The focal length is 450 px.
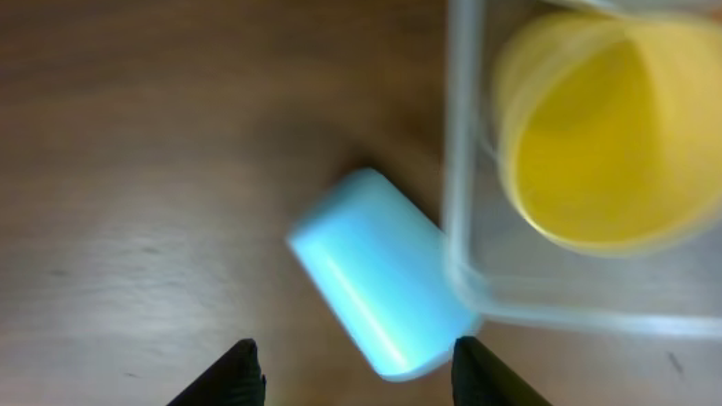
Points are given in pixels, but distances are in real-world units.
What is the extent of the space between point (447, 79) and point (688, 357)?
0.232 m

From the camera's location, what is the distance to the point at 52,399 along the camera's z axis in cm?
36.5

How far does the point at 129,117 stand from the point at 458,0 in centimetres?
18.7

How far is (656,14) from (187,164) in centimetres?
24.7

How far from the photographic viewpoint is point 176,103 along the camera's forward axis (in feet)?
0.801

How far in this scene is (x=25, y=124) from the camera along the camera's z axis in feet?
0.853

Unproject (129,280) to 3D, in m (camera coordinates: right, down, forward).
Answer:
(-0.156, 0.052, 0.301)

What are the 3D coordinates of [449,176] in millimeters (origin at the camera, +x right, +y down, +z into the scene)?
(48, -14, 244)

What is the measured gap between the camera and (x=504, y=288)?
0.269 m

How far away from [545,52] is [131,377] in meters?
0.359

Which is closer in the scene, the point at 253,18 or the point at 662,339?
the point at 253,18

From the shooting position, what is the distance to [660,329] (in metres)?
0.268

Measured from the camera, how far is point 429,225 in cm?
22.3

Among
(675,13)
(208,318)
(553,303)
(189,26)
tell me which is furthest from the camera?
(208,318)

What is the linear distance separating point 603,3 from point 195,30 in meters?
0.194

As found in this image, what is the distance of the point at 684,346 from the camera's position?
27.2cm

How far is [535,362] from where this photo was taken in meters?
0.291

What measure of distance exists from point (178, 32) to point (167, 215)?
0.110 m

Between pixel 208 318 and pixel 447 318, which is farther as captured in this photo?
pixel 208 318

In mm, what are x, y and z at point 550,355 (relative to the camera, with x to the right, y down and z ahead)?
(123, 99, 287)

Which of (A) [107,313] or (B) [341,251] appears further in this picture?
(A) [107,313]

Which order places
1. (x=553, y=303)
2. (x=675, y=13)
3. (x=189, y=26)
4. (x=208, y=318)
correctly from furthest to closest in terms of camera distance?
1. (x=208, y=318)
2. (x=553, y=303)
3. (x=189, y=26)
4. (x=675, y=13)

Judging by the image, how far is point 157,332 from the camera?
31.8 cm
